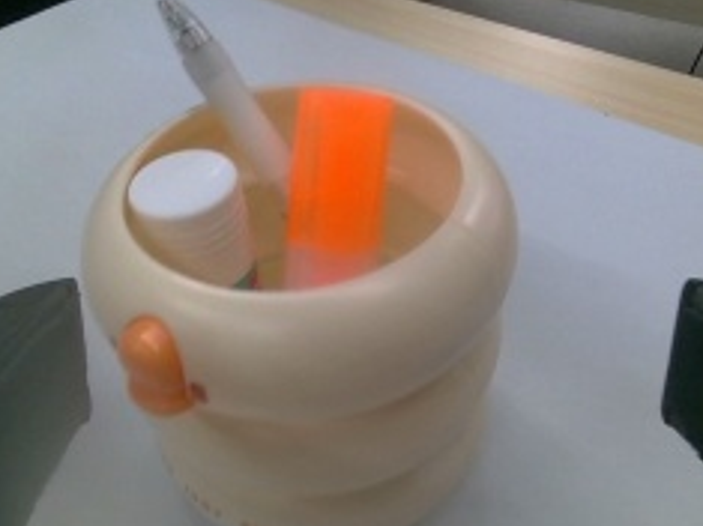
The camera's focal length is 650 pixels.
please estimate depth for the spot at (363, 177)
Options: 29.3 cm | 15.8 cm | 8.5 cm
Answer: 15.8 cm
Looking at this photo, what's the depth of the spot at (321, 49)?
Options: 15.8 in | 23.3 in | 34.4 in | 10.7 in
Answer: 15.8 in
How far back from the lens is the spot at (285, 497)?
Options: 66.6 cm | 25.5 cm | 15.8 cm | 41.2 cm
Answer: 15.8 cm
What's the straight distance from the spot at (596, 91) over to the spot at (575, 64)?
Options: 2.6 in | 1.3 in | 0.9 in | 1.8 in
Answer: 1.3 in
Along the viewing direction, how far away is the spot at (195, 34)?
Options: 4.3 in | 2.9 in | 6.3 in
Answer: 6.3 in
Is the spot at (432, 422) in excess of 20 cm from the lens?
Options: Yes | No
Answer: No
